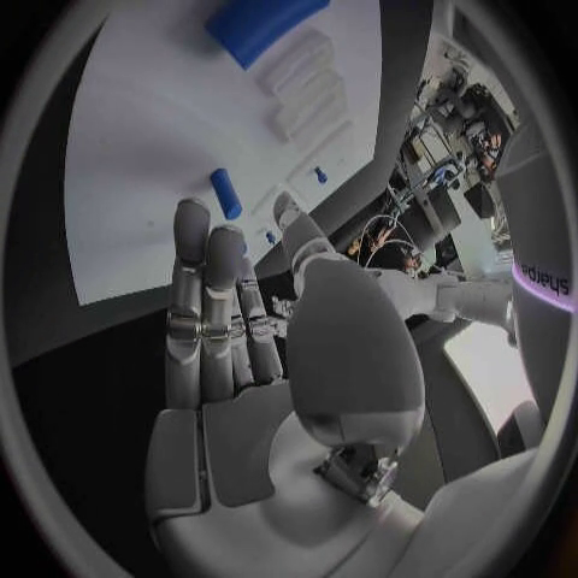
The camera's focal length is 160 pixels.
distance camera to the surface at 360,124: 172 mm
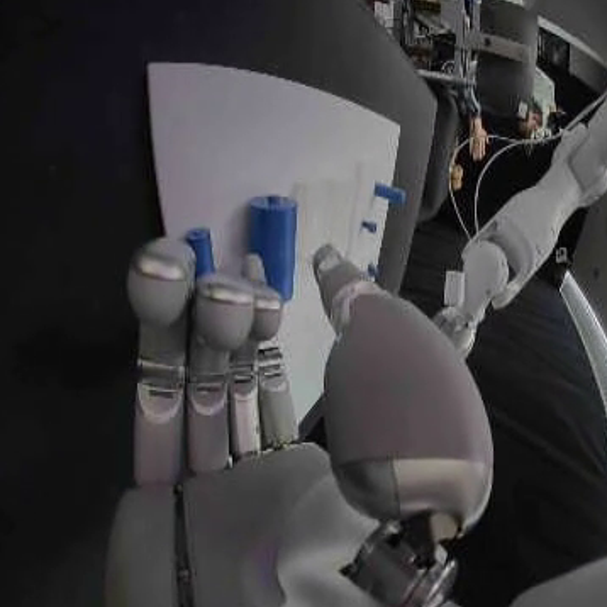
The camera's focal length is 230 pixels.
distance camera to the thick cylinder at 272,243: 153 mm
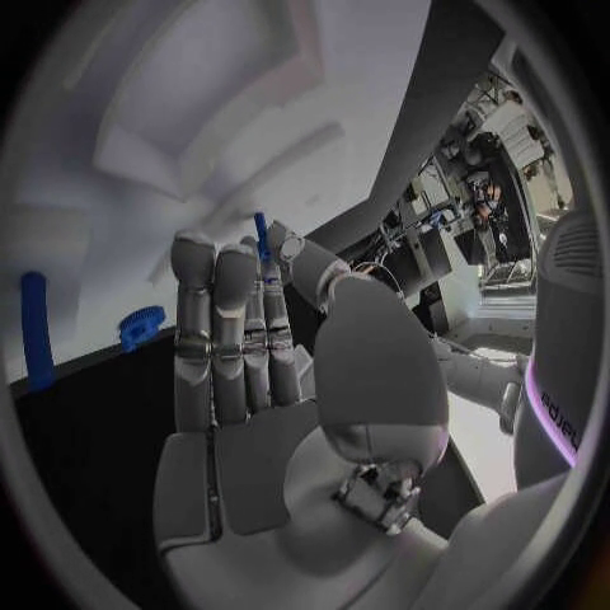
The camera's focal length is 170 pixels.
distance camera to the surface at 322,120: 77 mm
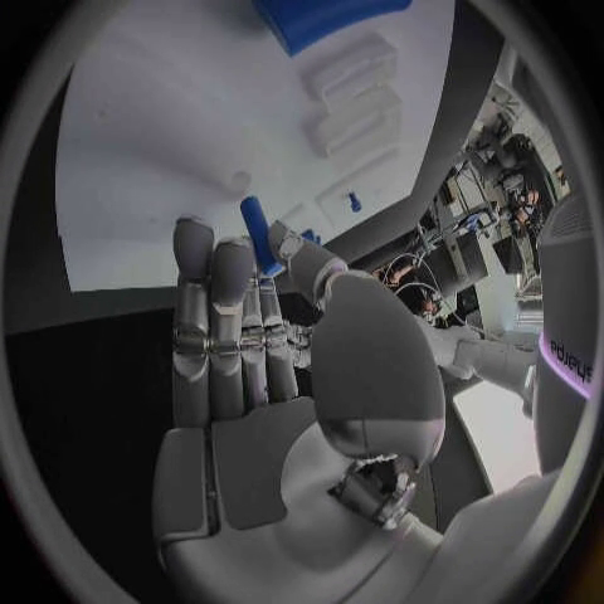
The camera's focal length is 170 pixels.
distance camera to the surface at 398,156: 161 mm
